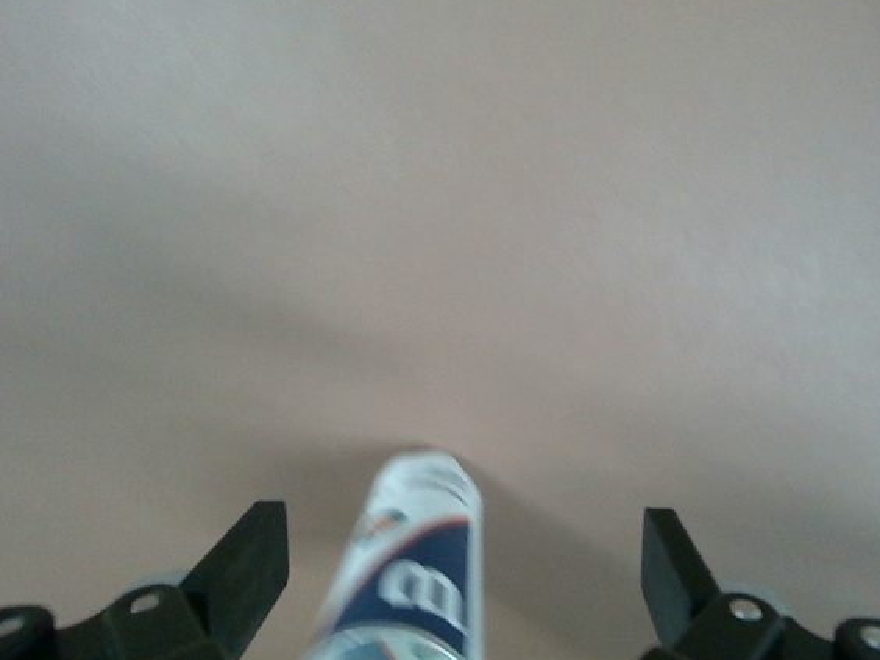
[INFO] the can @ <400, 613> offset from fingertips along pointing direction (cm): 8.7
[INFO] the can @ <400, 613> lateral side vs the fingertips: left
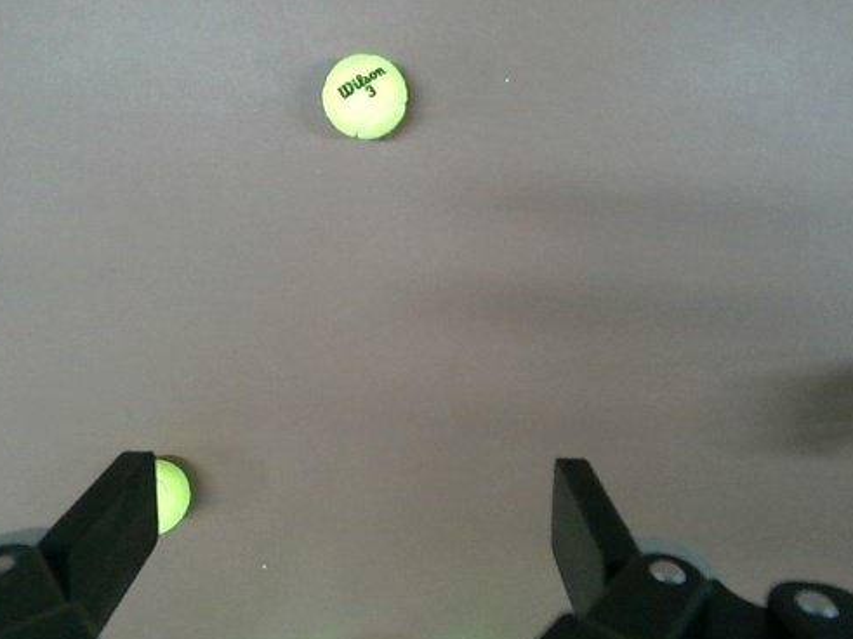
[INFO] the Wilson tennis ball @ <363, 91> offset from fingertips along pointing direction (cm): 37.7
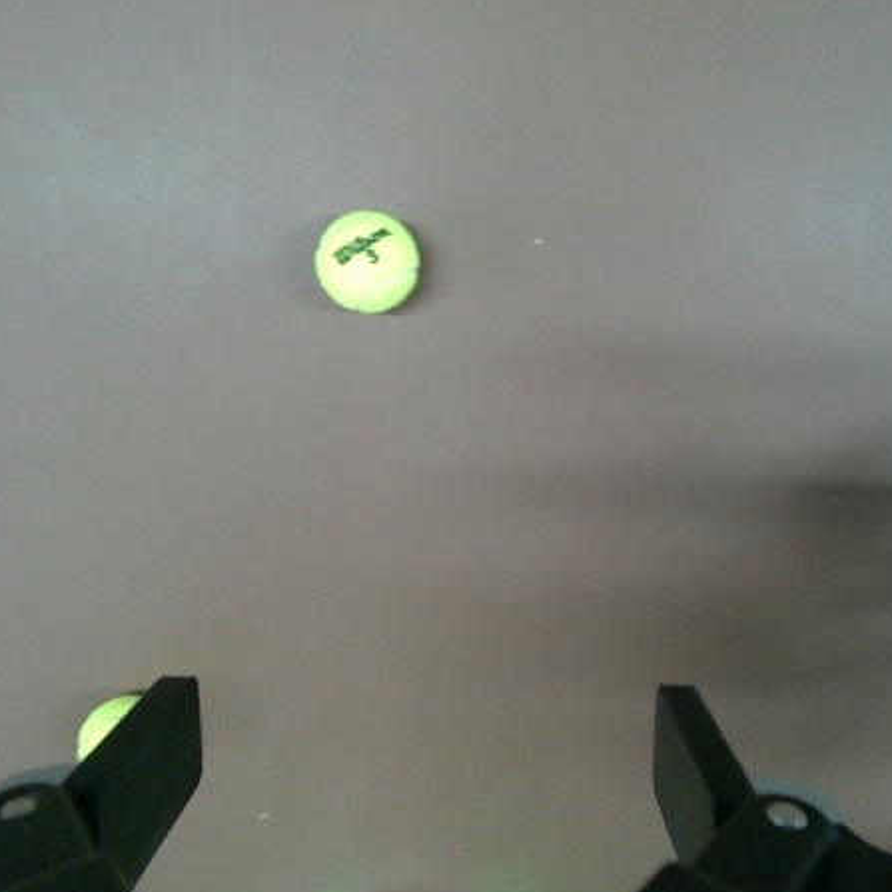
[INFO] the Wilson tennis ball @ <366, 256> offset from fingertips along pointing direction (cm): 35.5
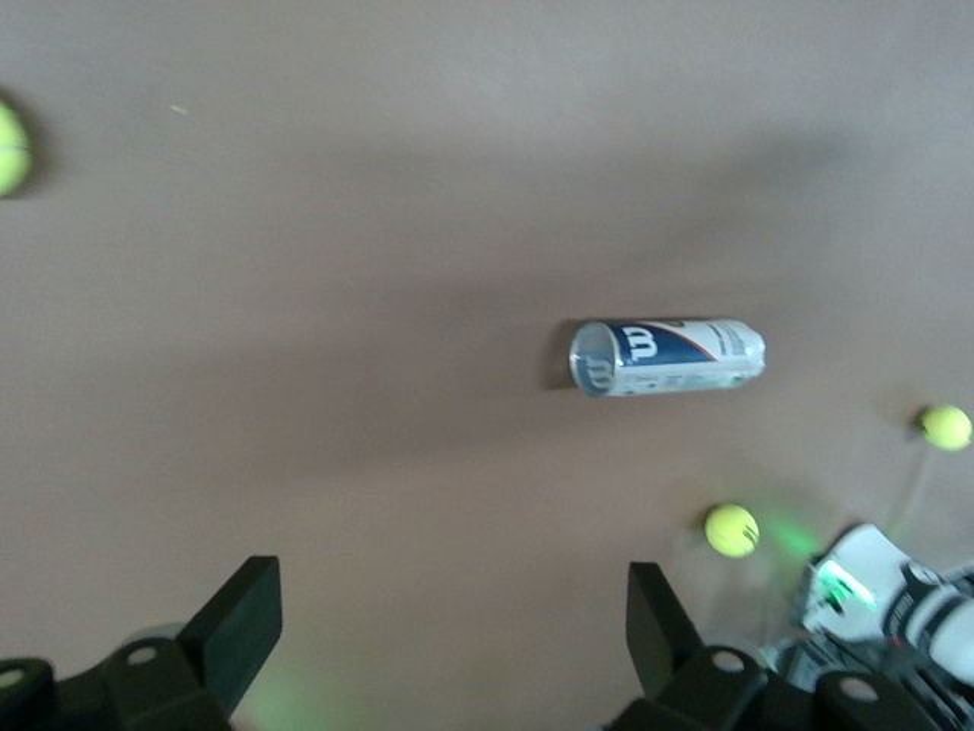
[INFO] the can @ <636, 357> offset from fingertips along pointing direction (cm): 40.6
